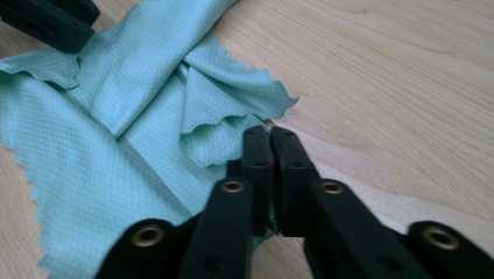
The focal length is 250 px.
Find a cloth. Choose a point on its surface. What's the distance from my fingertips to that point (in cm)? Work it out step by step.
Where the fingertips would meet: pixel (266, 154), depth ≈ 11.2 cm
Cloth: pixel (127, 113), depth ≈ 14.1 cm
Forward = object depth - fingertip depth = 14.1 - 11.2 = 2.9 cm
Right of the fingertips ≈ -7.5 cm
Down from the fingertips ≈ -2.1 cm
Total distance = sqrt(forward^2 + right^2 + down^2) = sqrt(2.9^2 + (-7.5)^2 + (-2.1)^2) = 8.3 cm
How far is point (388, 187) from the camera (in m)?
0.131
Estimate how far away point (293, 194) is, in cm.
7.8
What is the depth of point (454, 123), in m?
0.148
